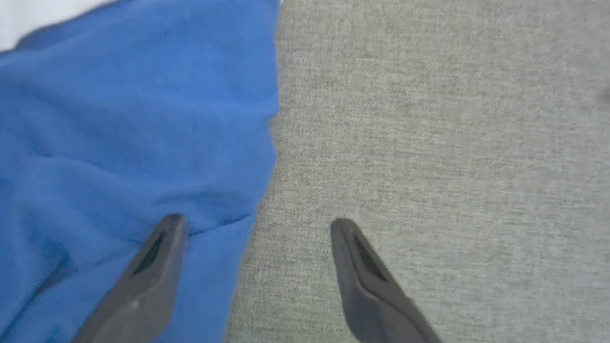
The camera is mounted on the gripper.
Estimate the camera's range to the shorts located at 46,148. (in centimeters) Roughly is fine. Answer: 11 cm.
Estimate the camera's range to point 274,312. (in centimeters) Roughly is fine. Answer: 13 cm.
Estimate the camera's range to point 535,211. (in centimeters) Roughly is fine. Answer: 14 cm.
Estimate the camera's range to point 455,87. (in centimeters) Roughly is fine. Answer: 15 cm.
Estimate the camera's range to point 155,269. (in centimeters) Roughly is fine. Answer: 8 cm.
